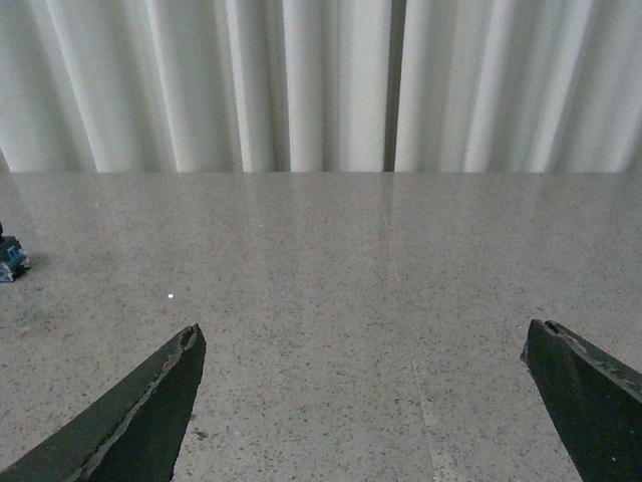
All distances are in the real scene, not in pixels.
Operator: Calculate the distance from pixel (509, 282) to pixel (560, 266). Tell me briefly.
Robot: From pixel (509, 282) to pixel (560, 266) it is 0.073 metres.
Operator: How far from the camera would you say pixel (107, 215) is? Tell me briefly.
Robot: The depth of pixel (107, 215) is 0.541 metres.
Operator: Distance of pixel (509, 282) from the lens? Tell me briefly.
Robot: In camera coordinates, pixel (509, 282) has a depth of 0.401 metres.
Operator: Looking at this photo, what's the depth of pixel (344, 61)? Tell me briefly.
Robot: From the lens, pixel (344, 61) is about 0.629 metres away.
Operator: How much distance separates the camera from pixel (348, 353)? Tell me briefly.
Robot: The depth of pixel (348, 353) is 0.319 metres.
